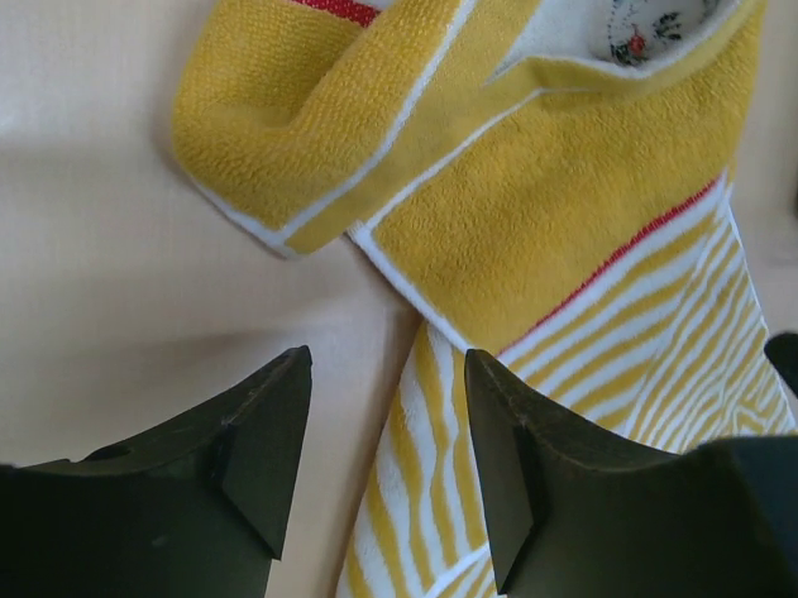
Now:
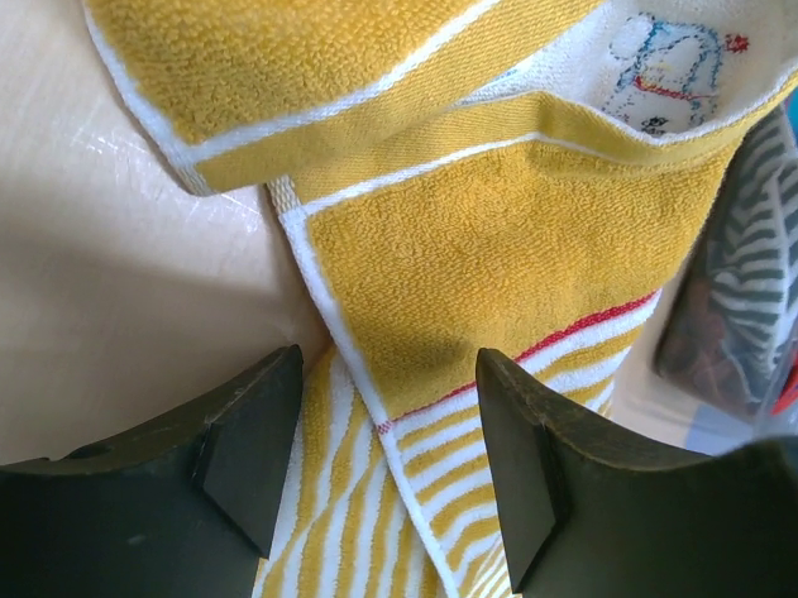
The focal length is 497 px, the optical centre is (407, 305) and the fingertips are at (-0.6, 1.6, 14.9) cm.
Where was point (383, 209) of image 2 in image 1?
[429, 201]
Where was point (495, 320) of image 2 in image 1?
[552, 258]
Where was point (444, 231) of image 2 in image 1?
[487, 199]
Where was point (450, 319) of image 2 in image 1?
[511, 271]
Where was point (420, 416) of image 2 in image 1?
[517, 347]
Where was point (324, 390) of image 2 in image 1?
[426, 351]
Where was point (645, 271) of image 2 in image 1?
[696, 165]
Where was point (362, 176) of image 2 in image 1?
[403, 183]
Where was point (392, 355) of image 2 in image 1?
[471, 313]
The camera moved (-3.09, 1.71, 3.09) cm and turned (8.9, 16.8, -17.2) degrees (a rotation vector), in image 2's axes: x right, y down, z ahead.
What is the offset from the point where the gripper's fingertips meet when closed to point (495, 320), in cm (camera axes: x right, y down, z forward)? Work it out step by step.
In image 1: (552, 258)
Lens distortion: small
Corrected for the turn = (552, 258) rotated by (-8.9, -16.8, 17.2) degrees = (400, 357)
Shift in x = 400 - 495 = -95 px
Pixels from centre = 400 - 407 = -7 px
Depth = (focal length * move right - pixels from centre * move ahead) / shift = (497 * (-3.09) - (-7) * 3.09) / (-95) = (-1535.73 - (-21.63)) / (-95) = -1514.1 / (-95) = 15.9 cm
Right of the camera = (x - centre x) * depth / focal length = (495 - 407) * 15.9 / 497 = 2.8 cm
Down from the camera = (y - centre y) * depth / focal length = (320 - 305) * 15.9 / 497 = 0.5 cm
From the fingertips = (right, down, depth) - fingertips = (2.8, 0.5, 15.9) - (-0.6, 1.6, 14.9) = (3.4, -1.1, 1.0) cm
Would the fingertips close on that exact spot? no
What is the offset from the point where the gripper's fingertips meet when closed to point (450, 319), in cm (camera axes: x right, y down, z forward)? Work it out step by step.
In image 1: (511, 271)
Lens distortion: small
Corrected for the turn = (511, 271) rotated by (-8.9, -16.8, 17.2) degrees = (359, 358)
Shift in x = 359 - 450 = -91 px
Pixels from centre = 359 - 407 = -48 px
Depth = (focal length * move right - pixels from centre * move ahead) / shift = (497 * (-3.09) - (-48) * 3.09) / (-91) = (-1535.73 - (-148.32)) / (-91) = -1387.41 / (-91) = 15.2 cm
Right of the camera = (x - centre x) * depth / focal length = (450 - 407) * 15.2 / 497 = 1.3 cm
Down from the camera = (y - centre y) * depth / focal length = (319 - 305) * 15.2 / 497 = 0.4 cm
From the fingertips = (right, down, depth) - fingertips = (1.3, 0.4, 15.2) - (-0.6, 1.6, 14.9) = (1.9, -1.2, 0.3) cm
Would the fingertips close on that exact spot? maybe
